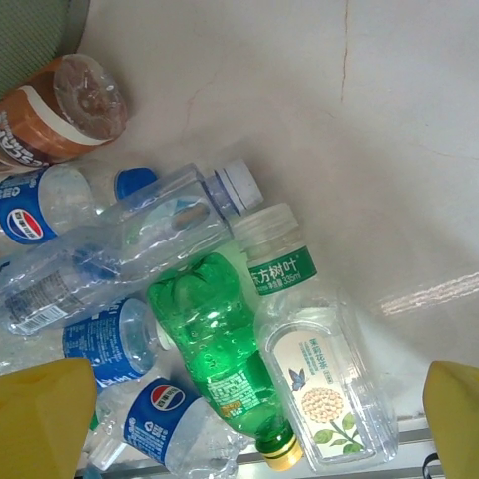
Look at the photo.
approach-axis distance from the fingertips to the green bottle at pixel <204, 313>	12.8 cm
hand move to the blue label at pixel <155, 413>	8.0 cm left / 18.5 cm down / 14.1 cm forward
remaining stroke from fingertips to the yellow cap	10.2 cm
Hand cam up/down from the tool axis for the yellow cap	down
the green bottle at pixel <204, 313> left-right relation to gripper	left
the yellow cap left-right offset from the gripper axis	1.6 cm right
